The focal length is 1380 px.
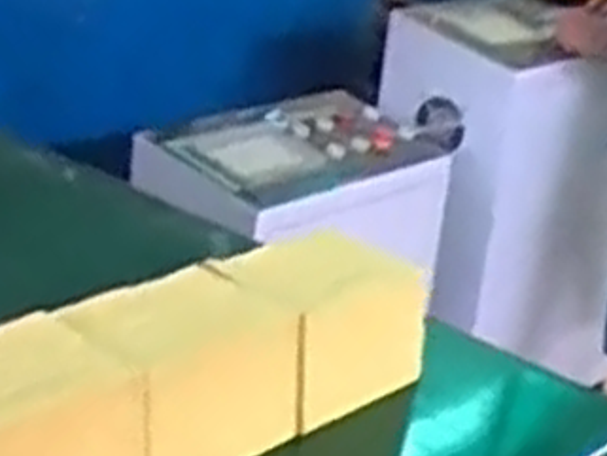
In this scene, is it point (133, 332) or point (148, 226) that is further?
point (148, 226)

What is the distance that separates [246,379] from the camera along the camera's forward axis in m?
1.040

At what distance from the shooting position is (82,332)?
0.989 meters

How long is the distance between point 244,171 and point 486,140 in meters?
0.592

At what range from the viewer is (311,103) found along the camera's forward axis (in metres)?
2.417

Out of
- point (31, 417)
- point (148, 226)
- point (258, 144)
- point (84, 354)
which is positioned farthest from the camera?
point (258, 144)

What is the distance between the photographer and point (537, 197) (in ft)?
8.668

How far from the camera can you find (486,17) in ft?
8.725

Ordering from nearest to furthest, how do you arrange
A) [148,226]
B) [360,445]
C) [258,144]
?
1. [360,445]
2. [148,226]
3. [258,144]

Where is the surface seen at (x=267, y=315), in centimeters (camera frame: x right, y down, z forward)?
(-2.7, 6.6, 104.4)

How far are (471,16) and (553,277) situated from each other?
0.541m

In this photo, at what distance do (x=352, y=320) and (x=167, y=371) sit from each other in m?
0.183

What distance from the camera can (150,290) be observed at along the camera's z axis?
1.071m

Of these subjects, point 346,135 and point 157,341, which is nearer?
point 157,341

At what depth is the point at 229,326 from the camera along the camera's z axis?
102.6 cm

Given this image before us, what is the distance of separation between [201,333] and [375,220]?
3.871 feet

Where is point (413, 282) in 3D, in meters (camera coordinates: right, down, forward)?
(0.093, 0.046, 1.163)

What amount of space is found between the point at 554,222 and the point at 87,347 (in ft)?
5.982

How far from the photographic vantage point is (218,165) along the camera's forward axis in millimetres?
2109

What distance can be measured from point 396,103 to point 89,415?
5.340 ft

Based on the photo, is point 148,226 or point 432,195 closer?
point 148,226

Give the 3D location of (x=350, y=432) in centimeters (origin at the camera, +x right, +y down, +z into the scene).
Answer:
(4.0, 17.3, 116.2)

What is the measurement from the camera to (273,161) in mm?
2166
